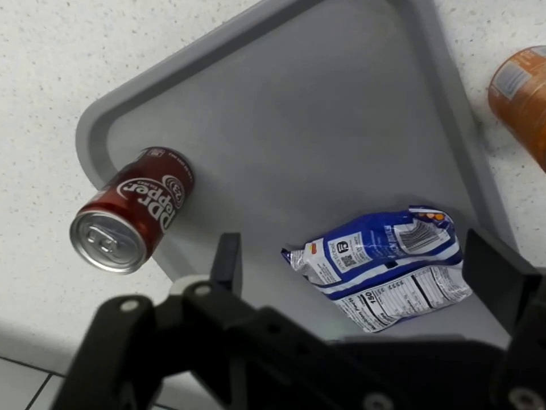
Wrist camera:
From where this photo was taken, how far away is the spot at (231, 327)? No need to be exact. Don't use digits.
nine centimetres
How far away does the spot at (37, 286) sit from the point where this was shot? No need to be exact. Don't use digits.
forty-seven centimetres
Which of these is closer to the viewer: the spot at (522, 65) or the spot at (344, 299)?
the spot at (522, 65)
Please tell me the depth of the spot at (42, 208) as seen from the camera. No need to be exact. Don't use digits.
forty centimetres
Estimate the distance from the camera to the spot at (189, 54). No need to be exact. Don't use digits.
thirty-one centimetres
Tell me how far into the scene the spot at (12, 30) sits, measured from the camera. No need to be exact. Don't use digits.
thirty-two centimetres
